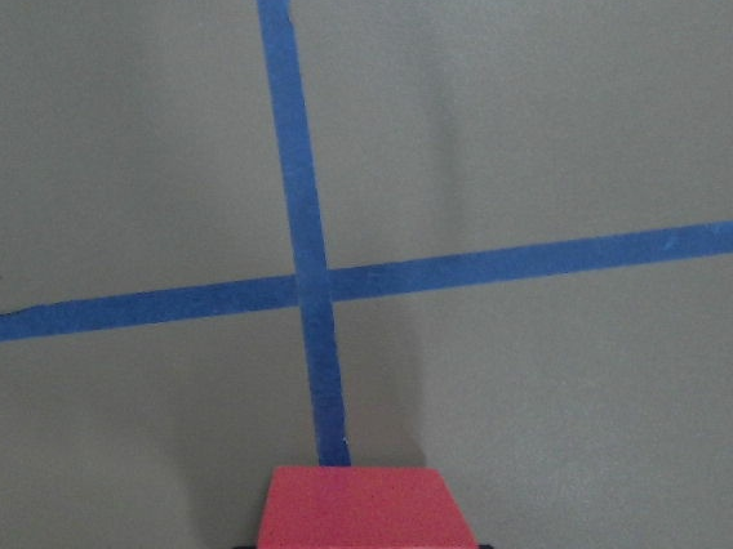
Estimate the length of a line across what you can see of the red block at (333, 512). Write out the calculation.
Physical size ≈ 5.1 cm
Edge pixels: (263, 512), (460, 512)
Size in pixels = 460 - 263 = 197 px
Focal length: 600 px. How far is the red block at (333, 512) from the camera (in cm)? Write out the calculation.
Depth = focal length × physical size / size in pixels = 600 × 5.1 / 197 = 15.5 cm
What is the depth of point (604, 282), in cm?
18.6
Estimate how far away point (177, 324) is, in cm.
18.8
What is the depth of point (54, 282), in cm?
18.8
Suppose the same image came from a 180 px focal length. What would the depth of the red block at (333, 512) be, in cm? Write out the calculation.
Depth = focal length × physical size / size in pixels = 180 × 5.1 / 197 = 4.7 cm
